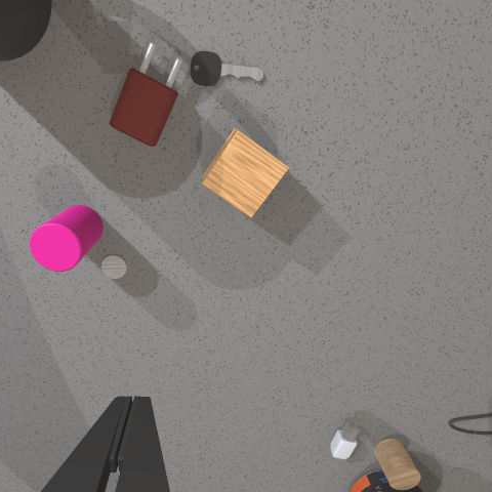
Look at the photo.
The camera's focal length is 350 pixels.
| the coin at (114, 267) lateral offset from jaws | 5.3 cm to the left |
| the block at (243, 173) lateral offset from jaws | 4.7 cm to the right |
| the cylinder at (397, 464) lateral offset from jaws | 20.2 cm to the right |
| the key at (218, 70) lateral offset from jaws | 3.1 cm to the right |
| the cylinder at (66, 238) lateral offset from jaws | 6.8 cm to the left |
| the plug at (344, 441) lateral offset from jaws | 15.7 cm to the right |
